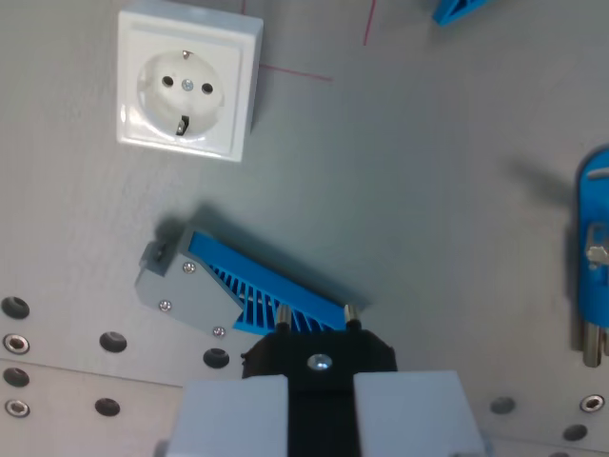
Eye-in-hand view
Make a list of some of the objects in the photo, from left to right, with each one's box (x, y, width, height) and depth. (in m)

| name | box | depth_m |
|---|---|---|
| white power socket | [117, 0, 146, 161] | 0.276 |
| blue gray plastic bracket | [135, 227, 210, 108] | 0.327 |
| blue plastic part | [188, 231, 157, 104] | 0.342 |

